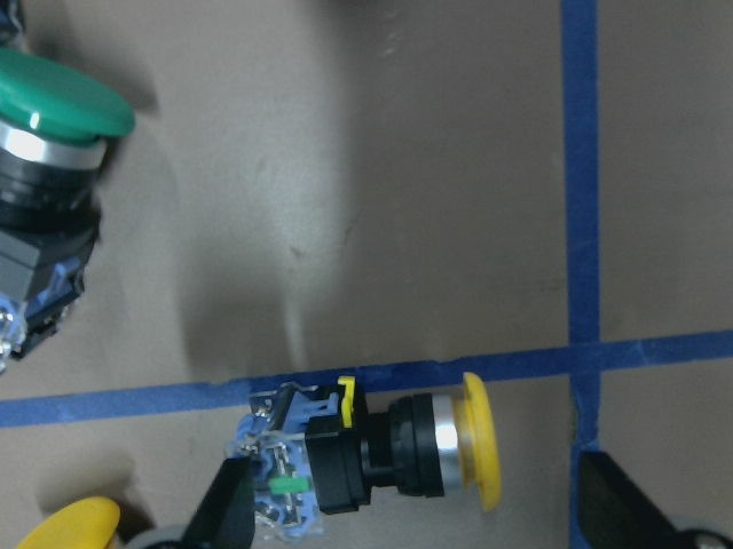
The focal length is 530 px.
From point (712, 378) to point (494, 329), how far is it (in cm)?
7.7

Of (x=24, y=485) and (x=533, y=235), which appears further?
(x=24, y=485)

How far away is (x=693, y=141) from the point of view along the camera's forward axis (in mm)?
156

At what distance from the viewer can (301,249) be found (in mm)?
162

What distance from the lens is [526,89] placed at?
0.495 feet

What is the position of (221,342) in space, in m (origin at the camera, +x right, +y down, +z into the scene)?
(-0.047, 0.021, 0.170)

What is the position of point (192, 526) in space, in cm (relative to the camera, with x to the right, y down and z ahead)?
(-3.7, 5.3, 11.2)

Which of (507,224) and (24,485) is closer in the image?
(507,224)

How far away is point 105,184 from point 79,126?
0.035 m

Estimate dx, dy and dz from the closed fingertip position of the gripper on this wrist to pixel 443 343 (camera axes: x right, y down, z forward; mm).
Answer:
(11, -36, 11)

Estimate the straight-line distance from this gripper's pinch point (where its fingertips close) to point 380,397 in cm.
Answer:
2.5

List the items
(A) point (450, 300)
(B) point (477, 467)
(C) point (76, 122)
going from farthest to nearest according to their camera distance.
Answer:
1. (A) point (450, 300)
2. (B) point (477, 467)
3. (C) point (76, 122)

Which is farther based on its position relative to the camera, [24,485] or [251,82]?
[24,485]

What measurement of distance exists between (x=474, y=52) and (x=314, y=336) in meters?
0.097

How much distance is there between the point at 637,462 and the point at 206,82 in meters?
0.187

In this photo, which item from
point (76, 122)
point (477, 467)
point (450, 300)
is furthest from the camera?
point (450, 300)

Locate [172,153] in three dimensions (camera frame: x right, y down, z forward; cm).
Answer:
(-5.7, -3.6, 15.4)

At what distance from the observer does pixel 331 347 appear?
17.1cm

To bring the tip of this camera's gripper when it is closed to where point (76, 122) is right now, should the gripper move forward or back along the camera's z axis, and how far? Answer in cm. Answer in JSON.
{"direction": "back", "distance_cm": 3.8}

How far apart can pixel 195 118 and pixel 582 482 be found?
14.7cm

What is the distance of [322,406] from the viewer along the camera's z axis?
15.5 cm

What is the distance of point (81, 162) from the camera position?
132mm

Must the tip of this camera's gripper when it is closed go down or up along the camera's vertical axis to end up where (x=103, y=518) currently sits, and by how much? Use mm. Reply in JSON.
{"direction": "down", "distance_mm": 20}

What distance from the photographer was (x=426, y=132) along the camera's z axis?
0.503 ft

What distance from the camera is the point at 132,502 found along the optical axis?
0.185m

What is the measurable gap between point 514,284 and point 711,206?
0.063m

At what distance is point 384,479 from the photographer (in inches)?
5.86
